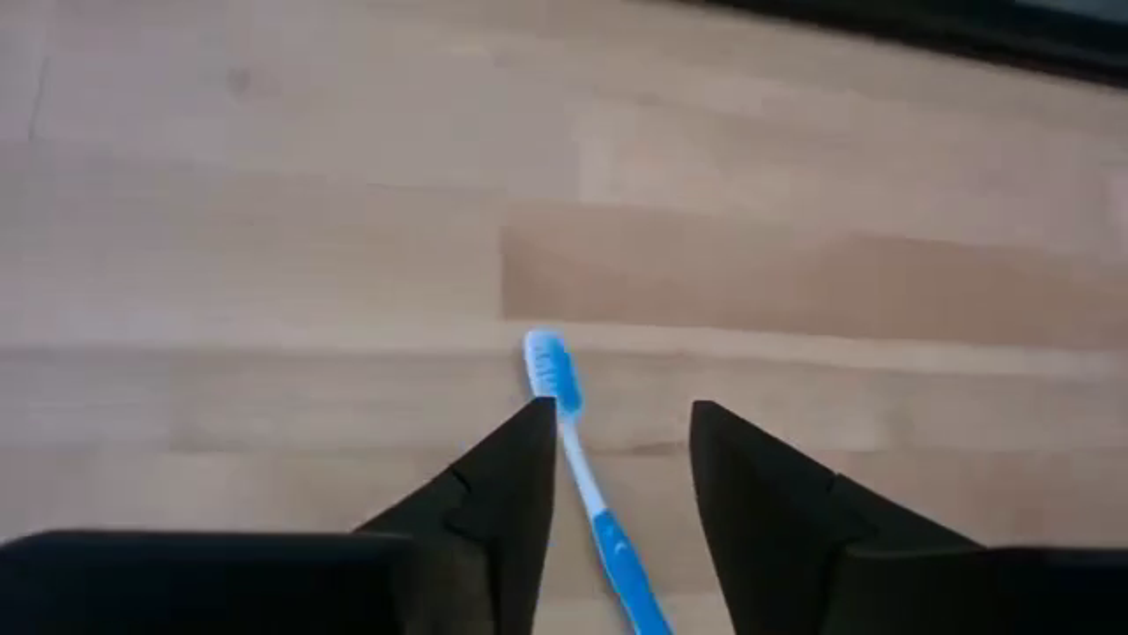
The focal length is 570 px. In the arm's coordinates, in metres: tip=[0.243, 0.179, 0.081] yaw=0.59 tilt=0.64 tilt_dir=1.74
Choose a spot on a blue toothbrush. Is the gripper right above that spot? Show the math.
Blue toothbrush: at (582, 466)
Where the gripper would land: (523, 436)
Offset right in the picture ≈ 0.020 m
Offset up in the picture ≈ -0.010 m
Picture right, in the arm's axes = (cos(yaw), sin(yaw)) = (cos(0.59), sin(0.59)) = (0.831, 0.556)
Picture up, in the arm's axes = (-sin(yaw), cos(yaw)) = (-0.556, 0.831)
Move = offset right × picture right + offset up × picture up = 0.020 × (0.831, 0.556) + (-0.010) × (-0.556, 0.831) = (0.022, 0.003) m
New position = tip + move = (0.243, 0.179) + (0.022, 0.003) = (0.265, 0.182) m
Distance to move = √(0.022² + 0.003²) = 0.022 m
Lined up (within 0.02 m)? 0.022 ≥ 0.02, so no
